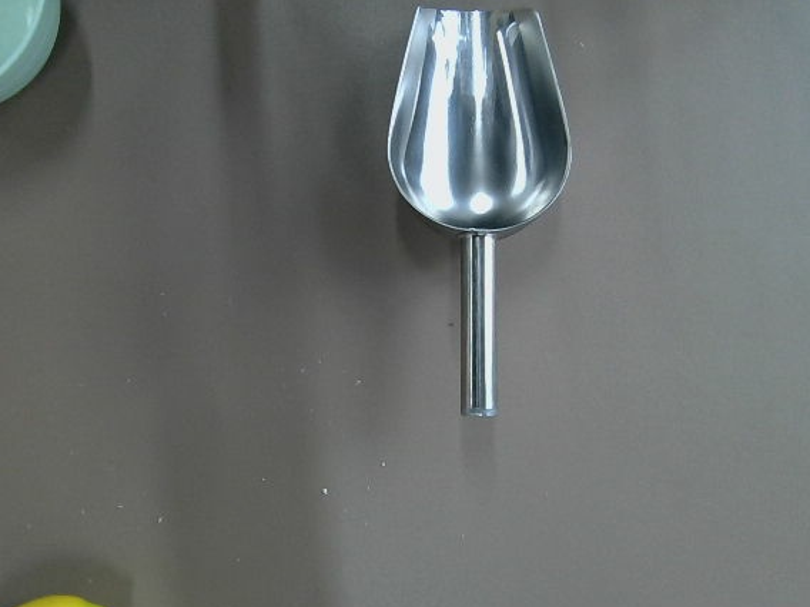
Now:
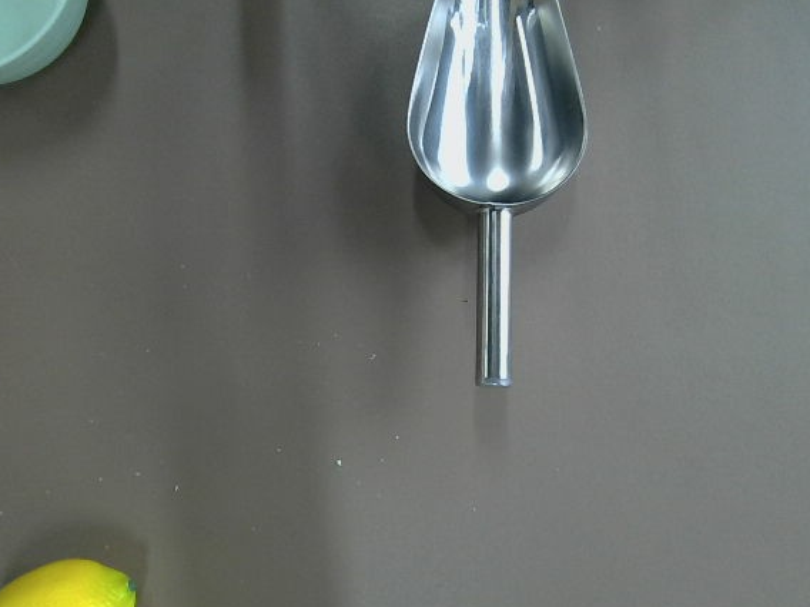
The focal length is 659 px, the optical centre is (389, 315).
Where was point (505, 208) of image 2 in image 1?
[488, 234]
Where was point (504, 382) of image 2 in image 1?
[489, 412]
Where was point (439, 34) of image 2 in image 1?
[420, 53]
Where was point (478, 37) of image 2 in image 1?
[460, 50]
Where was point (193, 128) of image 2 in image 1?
[170, 152]
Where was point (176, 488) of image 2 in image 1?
[160, 519]
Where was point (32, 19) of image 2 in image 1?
[2, 42]
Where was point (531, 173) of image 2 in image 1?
[514, 195]
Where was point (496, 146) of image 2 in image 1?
[479, 167]
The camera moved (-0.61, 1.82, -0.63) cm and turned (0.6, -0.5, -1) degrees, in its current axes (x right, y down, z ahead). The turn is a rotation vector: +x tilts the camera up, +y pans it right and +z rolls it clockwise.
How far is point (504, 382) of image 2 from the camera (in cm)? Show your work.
Same point in image 1: (489, 412)
Lens distortion: small
Corrected for the turn = (489, 412) rotated by (-0.6, 0.5, 1) degrees = (493, 421)
Parallax in y = 421 - 382 = 39 px
Pixels from centre = 421 - 315 = 106 px
Depth = (focal length * move down - pixels from centre * move ahead) / parallax = (659 * 1.82 - 106 * (-0.63)) / 39 = (1199.38 - (-66.78)) / 39 = 1266.16 / 39 = 32.5 cm
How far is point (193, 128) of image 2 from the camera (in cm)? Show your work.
Same point in image 1: (170, 152)
Lens distortion: small
Corrected for the turn = (170, 152) rotated by (-0.6, 0.5, 1) degrees = (180, 156)
Parallax in y = 156 - 128 = 28 px
Pixels from centre = 156 - 315 = -159 px
Depth = (focal length * move down - pixels from centre * move ahead) / parallax = (659 * 1.82 - (-159) * (-0.63)) / 28 = (1199.38 - 100.17) / 28 = 1099.21 / 28 = 39.3 cm
